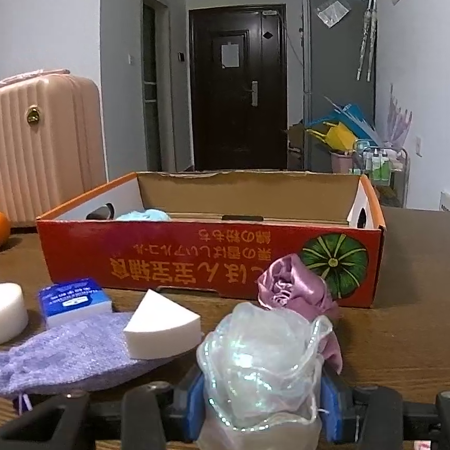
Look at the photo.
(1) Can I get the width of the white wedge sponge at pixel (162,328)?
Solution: 0.04 m.
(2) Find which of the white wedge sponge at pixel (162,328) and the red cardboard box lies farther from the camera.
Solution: The red cardboard box.
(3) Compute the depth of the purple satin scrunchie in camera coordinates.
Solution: 0.26 m.
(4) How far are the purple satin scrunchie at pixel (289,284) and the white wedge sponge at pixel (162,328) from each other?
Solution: 0.09 m.
